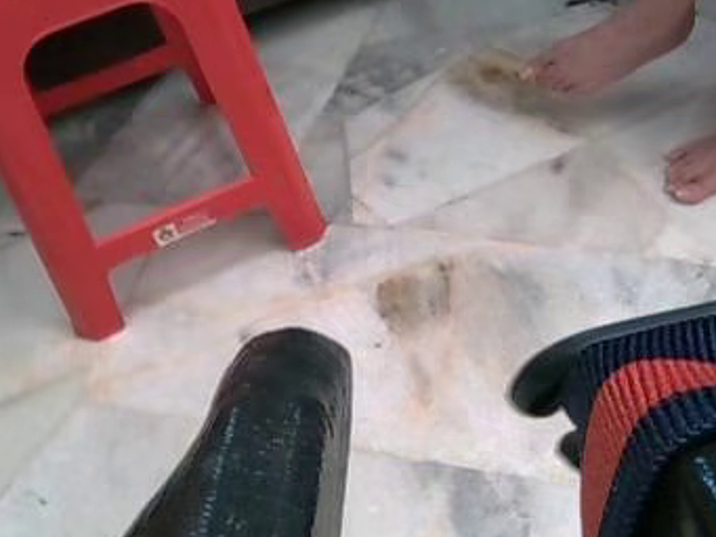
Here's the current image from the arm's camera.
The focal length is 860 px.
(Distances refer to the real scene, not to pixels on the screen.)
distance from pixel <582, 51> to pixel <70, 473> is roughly 784 millimeters
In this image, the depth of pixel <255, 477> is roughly 65 millimeters.
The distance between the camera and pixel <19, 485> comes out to 910 millimeters.
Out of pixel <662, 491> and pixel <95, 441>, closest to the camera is pixel <662, 491>.
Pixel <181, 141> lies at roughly 1218 millimeters from the camera.
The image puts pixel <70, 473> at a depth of 913 millimeters.
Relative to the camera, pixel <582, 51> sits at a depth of 1074 millimeters.
